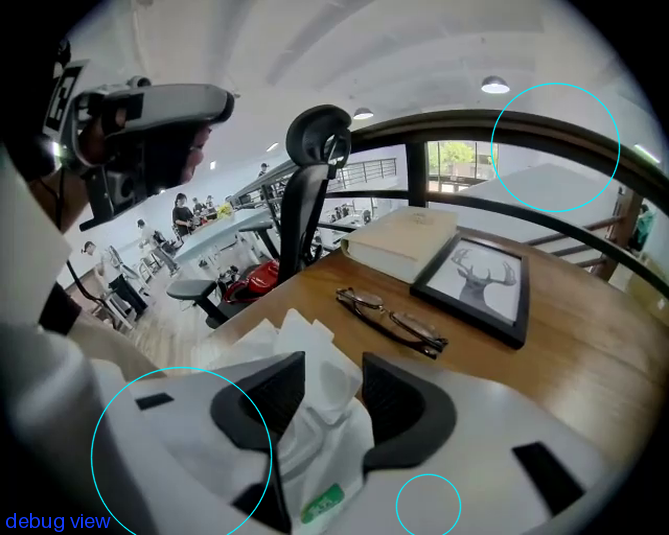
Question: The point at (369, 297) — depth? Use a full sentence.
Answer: Seen from the camera, the point at (369, 297) lies at a depth of 20.1 centimeters.

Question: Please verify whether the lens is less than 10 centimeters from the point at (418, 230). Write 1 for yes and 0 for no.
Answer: 0

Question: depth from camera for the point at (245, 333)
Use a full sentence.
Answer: Relative to the camera, the point at (245, 333) sits at a depth of 20.7 centimeters.

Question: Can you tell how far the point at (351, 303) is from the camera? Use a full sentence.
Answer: The picture puts the point at (351, 303) at a depth of 20.8 centimeters.

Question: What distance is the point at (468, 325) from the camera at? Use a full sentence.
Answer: Along the camera's viewing axis, the point at (468, 325) is 14.4 centimeters out.

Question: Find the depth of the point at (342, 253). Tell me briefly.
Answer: The camera depth at the point at (342, 253) is 33.2 centimeters.

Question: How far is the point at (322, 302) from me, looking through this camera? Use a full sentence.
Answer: Relative to the camera, the point at (322, 302) sits at a depth of 22.8 centimeters.

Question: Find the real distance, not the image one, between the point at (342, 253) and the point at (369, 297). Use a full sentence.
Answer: Measured point to point, the point at (342, 253) and the point at (369, 297) are 15.2 centimeters apart.

